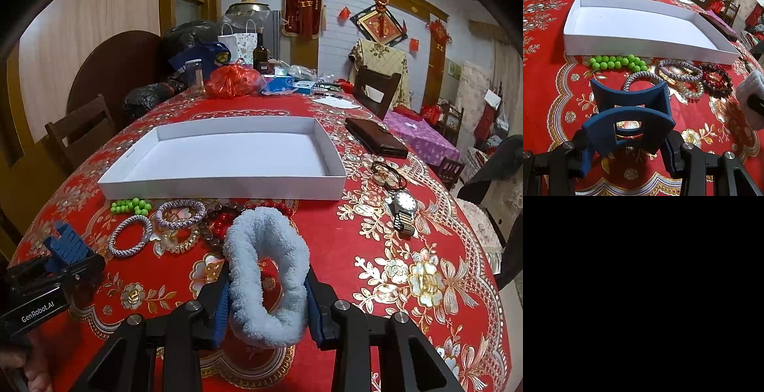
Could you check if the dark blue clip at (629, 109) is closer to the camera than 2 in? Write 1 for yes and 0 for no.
0
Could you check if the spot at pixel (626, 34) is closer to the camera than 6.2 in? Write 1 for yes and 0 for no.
0
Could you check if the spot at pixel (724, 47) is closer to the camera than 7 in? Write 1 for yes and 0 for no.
0
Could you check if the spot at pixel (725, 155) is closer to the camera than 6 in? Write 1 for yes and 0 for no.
1
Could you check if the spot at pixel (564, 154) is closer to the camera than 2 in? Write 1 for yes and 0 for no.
0
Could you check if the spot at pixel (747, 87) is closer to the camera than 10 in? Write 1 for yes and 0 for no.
1
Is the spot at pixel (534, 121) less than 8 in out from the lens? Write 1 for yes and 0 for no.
1
